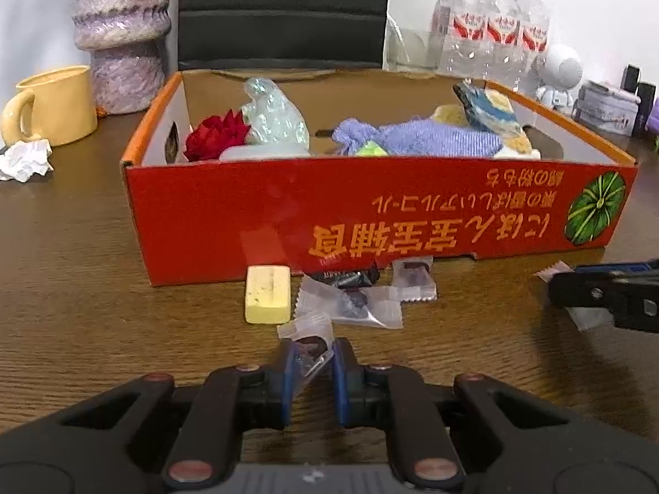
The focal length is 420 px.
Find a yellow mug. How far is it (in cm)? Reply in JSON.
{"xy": [54, 107], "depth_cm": 37.4}
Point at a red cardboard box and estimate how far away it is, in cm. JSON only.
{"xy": [209, 220], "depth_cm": 19.6}
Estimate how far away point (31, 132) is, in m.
0.381
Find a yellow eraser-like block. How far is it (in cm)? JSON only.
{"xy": [268, 284], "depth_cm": 20.5}
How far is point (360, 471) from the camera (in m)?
0.059
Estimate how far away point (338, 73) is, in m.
0.384
